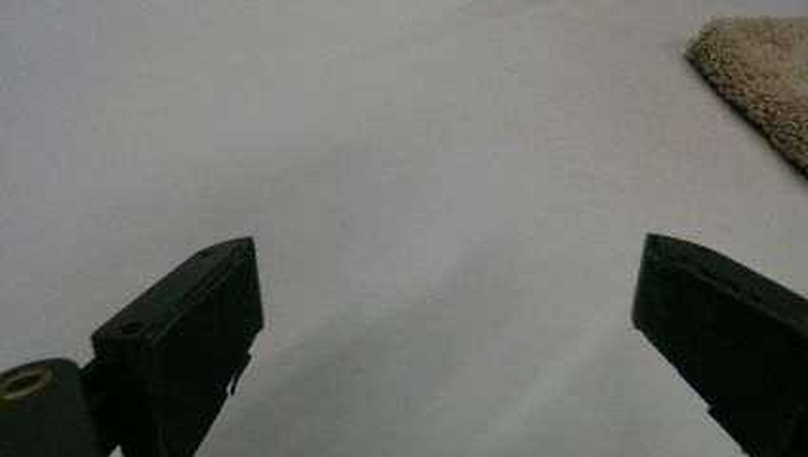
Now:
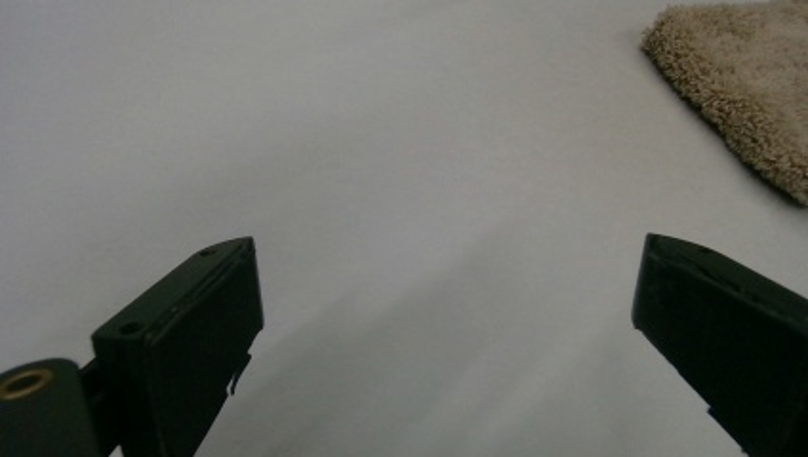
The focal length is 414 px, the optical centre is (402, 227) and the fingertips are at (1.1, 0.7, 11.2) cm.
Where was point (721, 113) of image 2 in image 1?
[766, 114]
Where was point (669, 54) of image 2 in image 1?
[715, 61]
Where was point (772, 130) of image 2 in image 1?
out of view
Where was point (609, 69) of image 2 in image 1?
[656, 74]
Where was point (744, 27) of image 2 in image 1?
[784, 39]
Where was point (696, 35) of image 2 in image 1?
[740, 44]
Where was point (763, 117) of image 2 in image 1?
[806, 117]
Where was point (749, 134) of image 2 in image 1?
[795, 133]
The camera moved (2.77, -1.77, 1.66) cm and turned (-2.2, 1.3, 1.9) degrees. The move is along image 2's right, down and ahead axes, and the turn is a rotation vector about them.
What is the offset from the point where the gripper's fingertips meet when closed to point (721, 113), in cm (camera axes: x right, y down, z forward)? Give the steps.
Same point in image 1: (766, 114)
Lens distortion: small
Without the rotation = (766, 114) rotated by (2.2, -1.3, -1.9) degrees = (750, 87)
Parallax in x = 750 - 721 = 29 px
Pixels from centre = 750 - 402 = 348 px
Depth = (focal length × move right - pixels from centre × move ahead) / parallax = (414 × 2.77 - 348 × 1.66) / 29 = (1146.78 - 577.68) / 29 = 569.1 / 29 = 19.6 cm
Right of the camera ≈ 15.3 cm
Down from the camera ≈ -5.5 cm
Offset = (right, down, depth) - fingertips = (15.3, -5.5, 19.6) - (1.1, 0.7, 11.2) = (14.2, -6.2, 8.4) cm
If I closed now, would that point be between the fingertips? no
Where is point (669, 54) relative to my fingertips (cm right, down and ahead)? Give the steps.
Same point in image 1: (715, 61)
Lens distortion: small
Without the rotation = (715, 61) rotated by (2.2, -1.3, -1.9) degrees = (700, 35)
Parallax in x = 700 - 669 = 31 px
Pixels from centre = 700 - 402 = 298 px
Depth = (focal length × move right - pixels from centre × move ahead) / parallax = (414 × 2.77 - 298 × 1.66) / 31 = (1146.78 - 494.68) / 31 = 652.1 / 31 = 21.0 cm
Right of the camera ≈ 13.7 cm
Down from the camera ≈ -9.0 cm
Offset = (right, down, depth) - fingertips = (13.7, -9.0, 21.0) - (1.1, 0.7, 11.2) = (12.6, -9.7, 9.8) cm
If I closed now, would that point be between the fingertips? no
